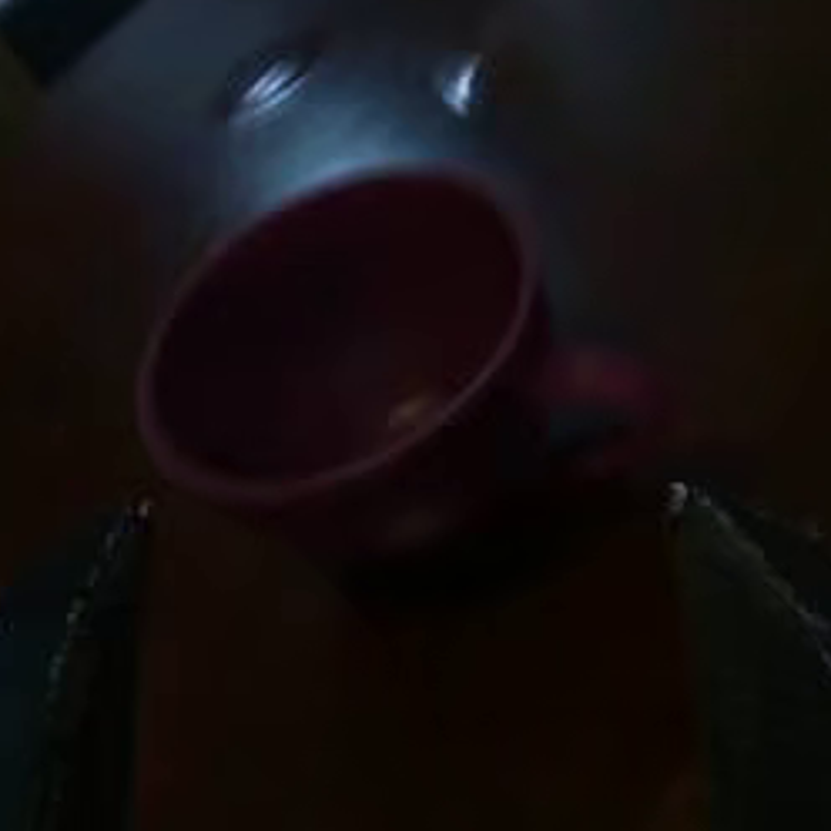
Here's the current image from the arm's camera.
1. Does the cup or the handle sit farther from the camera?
the cup
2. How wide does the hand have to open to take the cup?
8.5cm
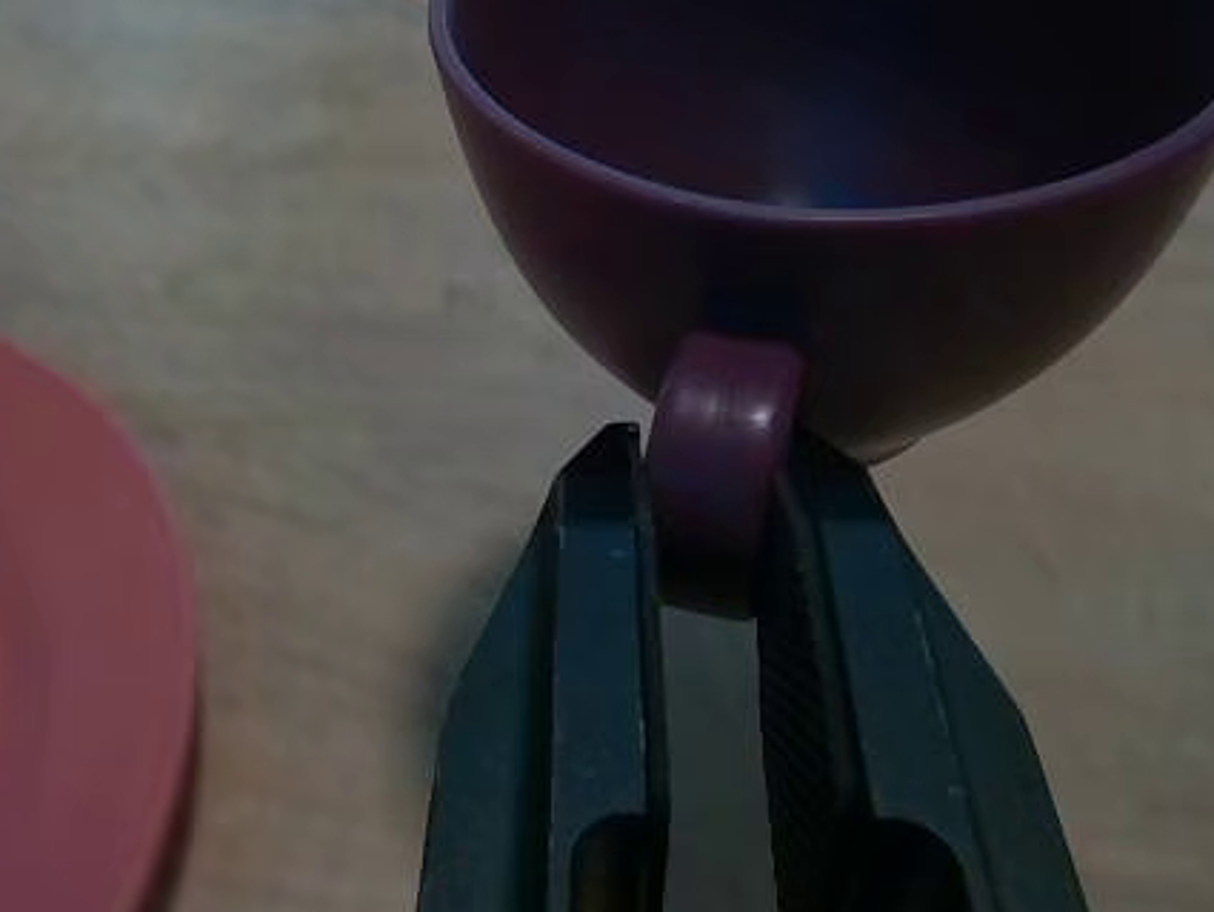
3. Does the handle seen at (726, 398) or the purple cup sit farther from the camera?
the purple cup
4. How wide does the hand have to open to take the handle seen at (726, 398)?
1.0cm
